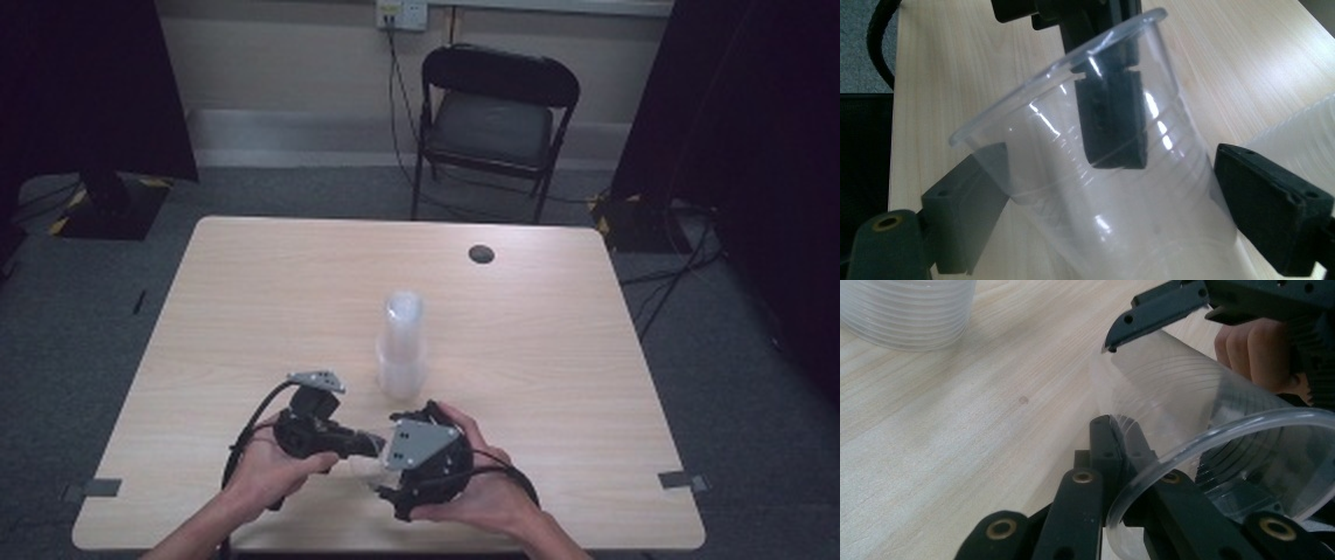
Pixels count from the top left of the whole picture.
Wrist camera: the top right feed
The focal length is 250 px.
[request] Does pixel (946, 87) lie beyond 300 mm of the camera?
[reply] no
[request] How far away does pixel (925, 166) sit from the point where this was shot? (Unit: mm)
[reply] The depth is 152 mm.
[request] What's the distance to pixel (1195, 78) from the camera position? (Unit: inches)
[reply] About 10.3 in from the camera.
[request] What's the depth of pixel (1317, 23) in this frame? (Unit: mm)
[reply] It's about 422 mm away.
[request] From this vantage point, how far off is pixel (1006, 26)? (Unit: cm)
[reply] Depth: 22.6 cm.
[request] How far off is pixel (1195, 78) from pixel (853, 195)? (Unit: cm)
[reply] Roughly 35.9 cm in a straight line.
